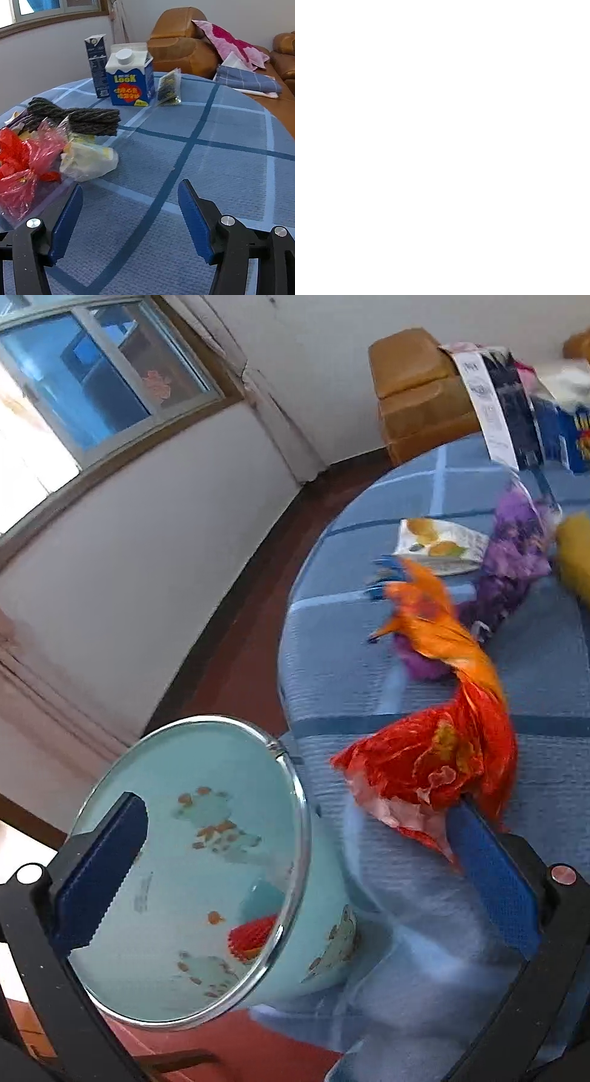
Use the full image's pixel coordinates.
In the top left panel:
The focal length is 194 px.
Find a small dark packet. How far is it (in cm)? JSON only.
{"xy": [169, 87], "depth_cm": 36.4}
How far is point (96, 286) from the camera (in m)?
0.112
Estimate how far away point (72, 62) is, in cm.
187.1
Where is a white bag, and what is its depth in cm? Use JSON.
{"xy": [90, 162], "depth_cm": 18.4}
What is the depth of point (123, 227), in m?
0.160
